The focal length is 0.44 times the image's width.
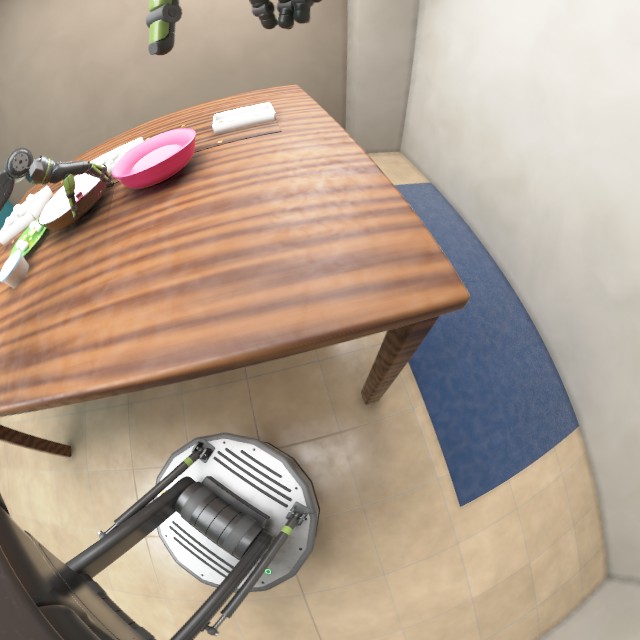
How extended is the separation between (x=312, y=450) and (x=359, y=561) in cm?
47.3

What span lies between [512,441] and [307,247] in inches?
44.63

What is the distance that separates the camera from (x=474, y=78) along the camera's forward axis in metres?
0.923

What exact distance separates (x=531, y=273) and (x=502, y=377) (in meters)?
0.552

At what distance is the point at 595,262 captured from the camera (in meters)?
0.715

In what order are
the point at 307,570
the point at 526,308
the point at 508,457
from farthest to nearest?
the point at 526,308 > the point at 508,457 > the point at 307,570

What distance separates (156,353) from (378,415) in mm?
860

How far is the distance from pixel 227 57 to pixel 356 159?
5.300ft

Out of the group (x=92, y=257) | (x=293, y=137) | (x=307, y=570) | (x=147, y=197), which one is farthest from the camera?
(x=307, y=570)

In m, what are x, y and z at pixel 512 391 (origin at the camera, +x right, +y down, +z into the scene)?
(0.850, 0.316, 1.005)

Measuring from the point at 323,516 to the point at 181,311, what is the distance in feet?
2.840

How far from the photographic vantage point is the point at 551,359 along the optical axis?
3.484ft

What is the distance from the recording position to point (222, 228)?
0.463 m

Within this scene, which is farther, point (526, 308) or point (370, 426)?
point (526, 308)

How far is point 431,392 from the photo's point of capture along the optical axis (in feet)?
3.384

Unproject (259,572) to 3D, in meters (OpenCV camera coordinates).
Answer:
(-0.137, 0.572, 0.440)

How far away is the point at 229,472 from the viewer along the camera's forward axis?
2.274 feet

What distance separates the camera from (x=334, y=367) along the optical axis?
1107 mm

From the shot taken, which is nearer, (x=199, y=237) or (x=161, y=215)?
(x=199, y=237)

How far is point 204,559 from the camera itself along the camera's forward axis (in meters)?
0.551

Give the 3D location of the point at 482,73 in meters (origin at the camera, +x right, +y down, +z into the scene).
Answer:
(0.830, -1.259, 0.856)

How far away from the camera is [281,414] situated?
1018mm
